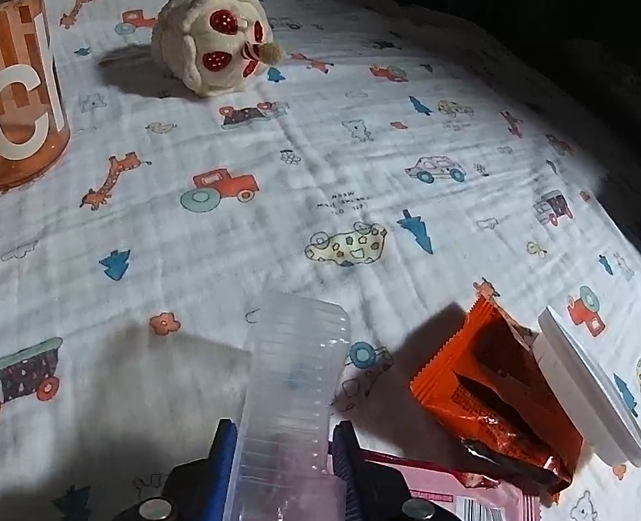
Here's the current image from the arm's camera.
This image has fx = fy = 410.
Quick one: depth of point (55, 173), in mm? 214
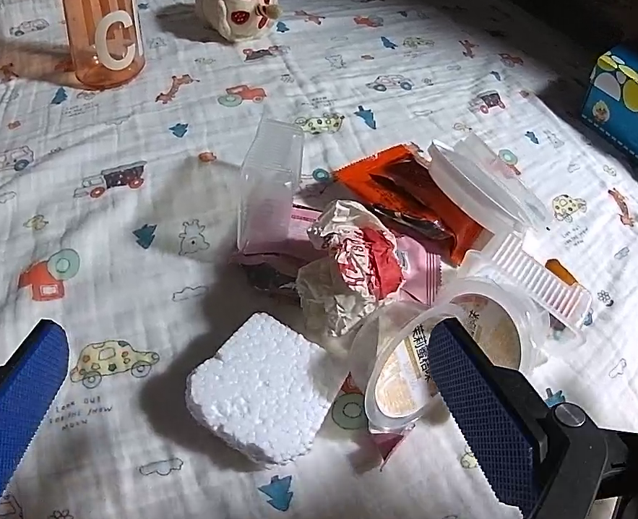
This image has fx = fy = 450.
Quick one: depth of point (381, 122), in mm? 383
